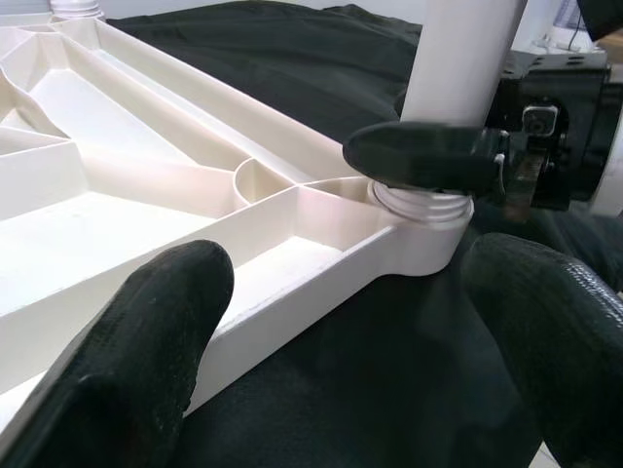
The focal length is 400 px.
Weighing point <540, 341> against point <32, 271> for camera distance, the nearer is point <540, 341>.
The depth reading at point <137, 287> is 7.0 cm.
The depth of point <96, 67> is 32.0 cm.
